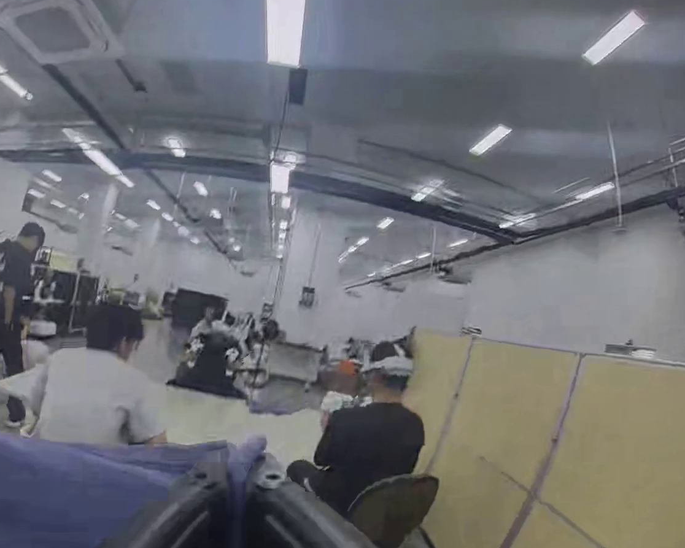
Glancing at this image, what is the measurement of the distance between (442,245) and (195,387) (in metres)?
7.049

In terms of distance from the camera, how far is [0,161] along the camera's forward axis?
12.178 ft

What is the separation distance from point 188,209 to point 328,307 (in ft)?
11.320

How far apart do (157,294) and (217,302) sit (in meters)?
1.289

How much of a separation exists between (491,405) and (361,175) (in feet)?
18.909

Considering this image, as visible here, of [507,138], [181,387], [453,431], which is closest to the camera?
[453,431]

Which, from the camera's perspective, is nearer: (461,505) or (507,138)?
(461,505)

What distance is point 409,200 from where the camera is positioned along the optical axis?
255.55 inches

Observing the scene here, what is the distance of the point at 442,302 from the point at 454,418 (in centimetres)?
150.2

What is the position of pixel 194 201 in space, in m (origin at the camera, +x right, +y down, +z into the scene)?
(-2.932, -1.534, 6.557)

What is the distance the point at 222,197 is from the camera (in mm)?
6641

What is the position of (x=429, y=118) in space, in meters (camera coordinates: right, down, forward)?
(1.736, -2.863, 6.108)

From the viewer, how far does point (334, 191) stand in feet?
20.225

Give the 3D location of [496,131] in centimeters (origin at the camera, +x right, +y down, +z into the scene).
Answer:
(301.5, -264.6, 597.2)

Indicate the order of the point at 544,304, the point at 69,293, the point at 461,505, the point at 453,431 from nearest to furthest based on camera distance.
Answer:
the point at 461,505 → the point at 453,431 → the point at 69,293 → the point at 544,304

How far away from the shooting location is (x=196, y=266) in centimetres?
643.6

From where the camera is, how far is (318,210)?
6908 mm

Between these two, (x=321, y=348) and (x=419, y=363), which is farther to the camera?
(x=321, y=348)

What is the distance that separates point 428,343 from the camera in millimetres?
2925

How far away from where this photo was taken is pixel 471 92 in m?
5.103

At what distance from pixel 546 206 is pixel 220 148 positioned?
304.32 inches

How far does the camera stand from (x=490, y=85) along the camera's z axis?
4.812 m
